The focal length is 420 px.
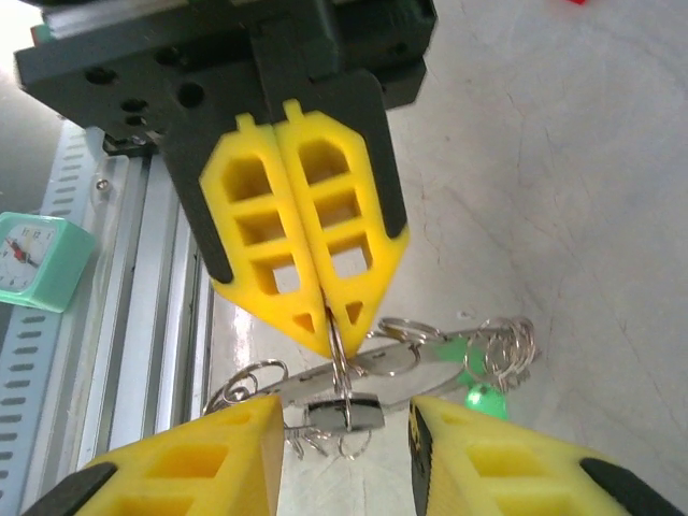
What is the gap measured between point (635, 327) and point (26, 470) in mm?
378

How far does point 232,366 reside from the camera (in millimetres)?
267

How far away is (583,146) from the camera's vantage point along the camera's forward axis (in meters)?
0.300

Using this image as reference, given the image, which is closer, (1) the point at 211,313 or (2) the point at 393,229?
(2) the point at 393,229

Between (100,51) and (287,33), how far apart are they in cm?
4.2

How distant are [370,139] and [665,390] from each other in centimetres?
24.1

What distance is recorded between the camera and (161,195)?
1.079ft

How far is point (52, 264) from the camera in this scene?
0.912 feet

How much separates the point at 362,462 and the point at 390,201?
18.4 centimetres

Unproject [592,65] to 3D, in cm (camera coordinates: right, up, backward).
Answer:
(20.0, 15.3, -32.9)

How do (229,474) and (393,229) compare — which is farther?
(393,229)

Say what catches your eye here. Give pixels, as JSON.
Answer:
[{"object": "keys", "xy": [509, 353]}]

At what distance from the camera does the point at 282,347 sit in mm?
268

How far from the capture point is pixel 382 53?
0.125 m

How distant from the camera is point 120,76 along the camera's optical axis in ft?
0.321

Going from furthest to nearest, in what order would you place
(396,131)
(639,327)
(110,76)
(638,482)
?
(396,131)
(639,327)
(110,76)
(638,482)

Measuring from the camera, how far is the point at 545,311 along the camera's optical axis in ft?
0.844

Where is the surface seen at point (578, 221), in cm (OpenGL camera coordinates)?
(15.9, 2.5, -27.8)
